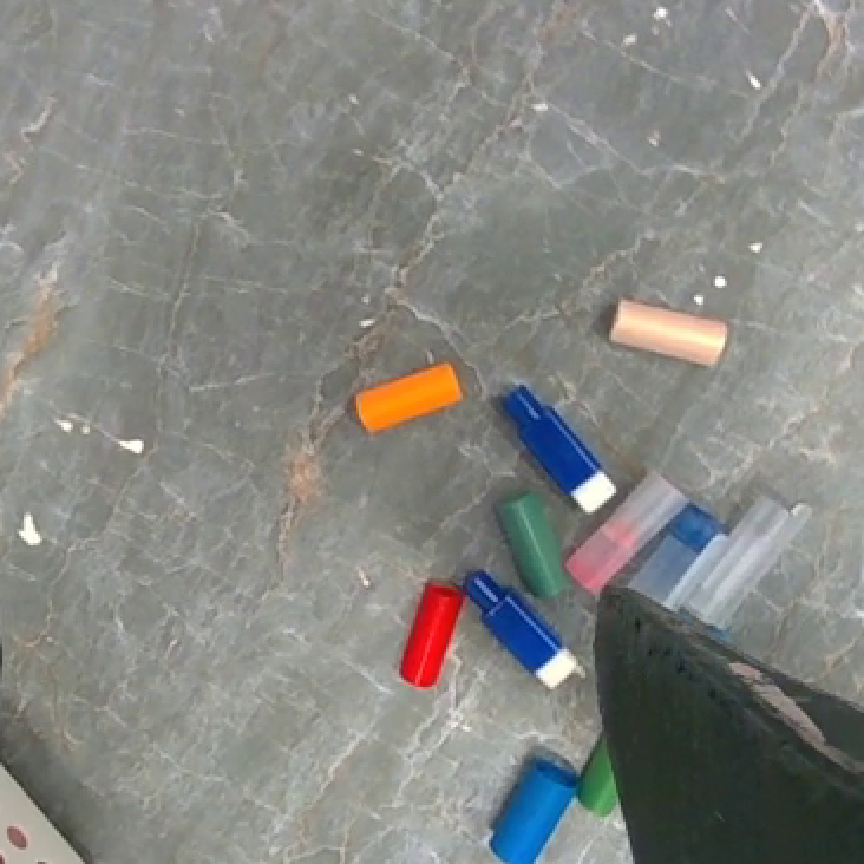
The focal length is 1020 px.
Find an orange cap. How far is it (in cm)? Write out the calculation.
Position in the image: (419, 393)
Edge pixels: (359, 415), (456, 380)
Size in pixels = √((456 − 359)² + (415 − 380)²) = 103 px
True size ≈ 3.1 cm
Depth = focal length × true size ÷ size in pixels = 1020 × 3.1 ÷ 103 = 30.7 cm
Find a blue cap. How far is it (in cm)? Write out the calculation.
Position in the image: (522, 829)
Edge pixels: (505, 860), (560, 764)
Size in pixels = √((560 − 505)² + (860 − 764)²) = 111 px
True size ≈ 3.4 cm
Depth = focal length × true size ÷ size in pixels = 1020 × 3.4 ÷ 111 = 31.2 cm
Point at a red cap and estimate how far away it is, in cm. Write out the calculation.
Position in the image: (440, 610)
Edge pixels: (414, 685), (448, 585)
Size in pixels = √((448 − 414)² + (685 − 585)²) = 106 px
True size ≈ 3.3 cm
Depth = focal length × true size ÷ size in pixels = 1020 × 3.3 ÷ 106 = 31.8 cm
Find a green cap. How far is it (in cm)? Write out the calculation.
Position in the image: (522, 515)
Edge pixels: (517, 495), (553, 595)
Size in pixels = √((553 − 517)² + (595 − 495)²) = 106 px
True size ≈ 3.1 cm
Depth = focal length × true size ÷ size in pixels = 1020 × 3.1 ÷ 106 = 29.8 cm
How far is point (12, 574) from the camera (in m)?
0.346
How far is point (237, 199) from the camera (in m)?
0.316
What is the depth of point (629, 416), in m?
0.300
